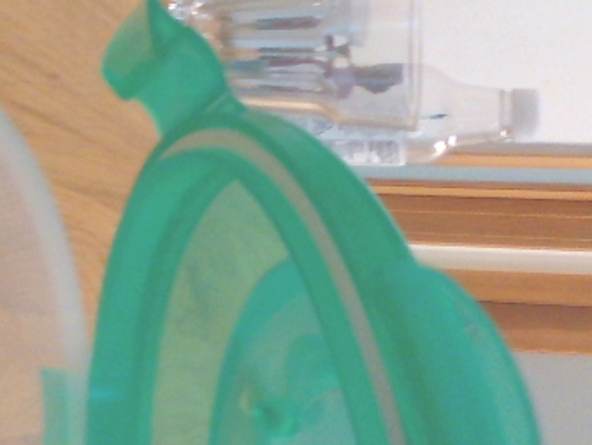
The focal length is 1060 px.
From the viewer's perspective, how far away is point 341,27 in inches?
23.71

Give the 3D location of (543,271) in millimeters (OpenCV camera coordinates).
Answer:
(613, 122, 2681)

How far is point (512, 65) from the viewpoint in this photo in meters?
1.091

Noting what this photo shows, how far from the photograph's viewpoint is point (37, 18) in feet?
1.349

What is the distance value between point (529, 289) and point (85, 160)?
238.5 centimetres

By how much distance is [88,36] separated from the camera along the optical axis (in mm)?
465

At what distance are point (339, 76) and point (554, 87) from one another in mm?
574

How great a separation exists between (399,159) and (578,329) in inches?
87.83

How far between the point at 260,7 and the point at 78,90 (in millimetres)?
179

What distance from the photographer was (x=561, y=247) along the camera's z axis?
2542 millimetres

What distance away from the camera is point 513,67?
1.094 meters

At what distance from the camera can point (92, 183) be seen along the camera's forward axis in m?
0.469

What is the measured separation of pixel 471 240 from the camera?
2.554m

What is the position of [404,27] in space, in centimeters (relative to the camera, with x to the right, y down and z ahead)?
(6.1, -11.0, 60.6)

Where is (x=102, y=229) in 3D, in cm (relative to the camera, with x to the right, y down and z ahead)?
(-8.8, 0.3, 48.3)

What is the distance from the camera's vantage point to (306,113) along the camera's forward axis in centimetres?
61.7
